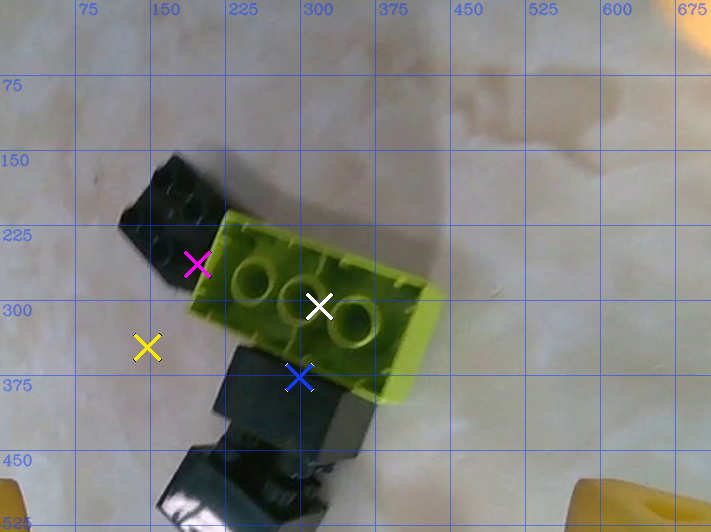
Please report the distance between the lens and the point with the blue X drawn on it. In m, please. 0.161
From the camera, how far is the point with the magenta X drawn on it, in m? 0.189
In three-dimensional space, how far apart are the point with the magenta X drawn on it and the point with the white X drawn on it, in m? 0.042
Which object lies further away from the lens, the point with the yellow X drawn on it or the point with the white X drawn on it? point with the yellow X drawn on it
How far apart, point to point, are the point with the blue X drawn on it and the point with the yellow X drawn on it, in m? 0.076
